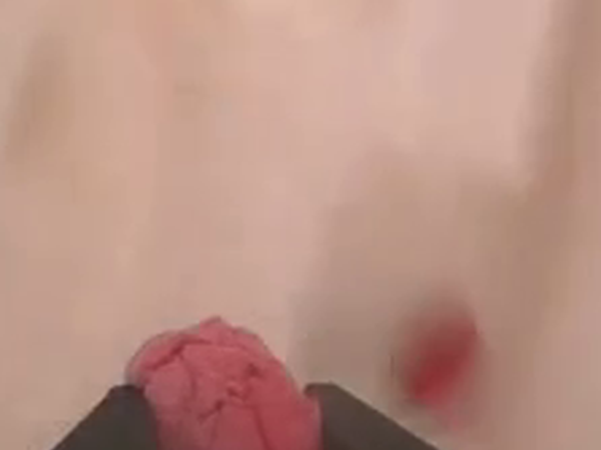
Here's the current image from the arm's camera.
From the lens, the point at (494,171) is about 24.5 centimeters away.
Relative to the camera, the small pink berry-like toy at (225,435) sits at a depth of 9.7 centimeters.
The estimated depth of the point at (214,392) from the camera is 10.1 centimeters.
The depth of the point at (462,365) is 23.0 centimeters.
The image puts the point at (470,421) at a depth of 22.6 centimeters.
